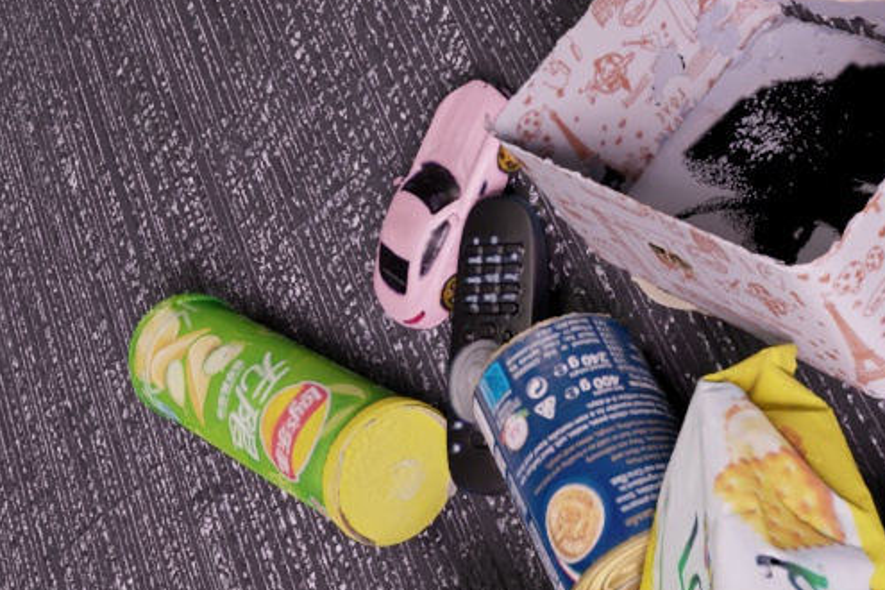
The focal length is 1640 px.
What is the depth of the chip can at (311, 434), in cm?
83.0
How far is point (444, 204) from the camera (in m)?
0.760
